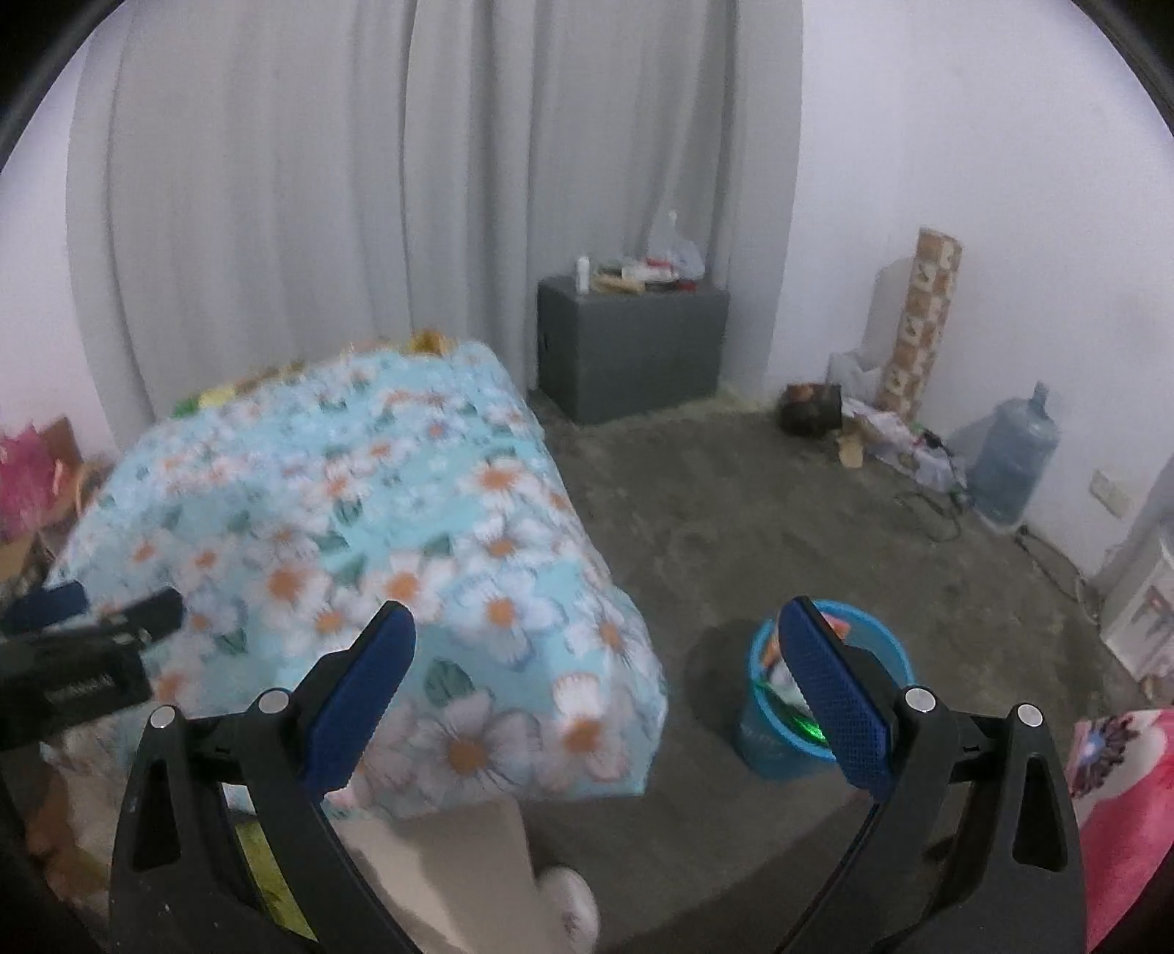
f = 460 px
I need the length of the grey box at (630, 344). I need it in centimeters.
57.1 centimeters
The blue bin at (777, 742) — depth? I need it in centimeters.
45.7 centimeters
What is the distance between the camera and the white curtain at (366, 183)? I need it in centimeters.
84.9 centimeters
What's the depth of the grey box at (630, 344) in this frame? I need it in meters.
1.218 meters
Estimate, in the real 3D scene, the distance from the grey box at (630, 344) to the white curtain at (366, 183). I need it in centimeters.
85.4 centimeters
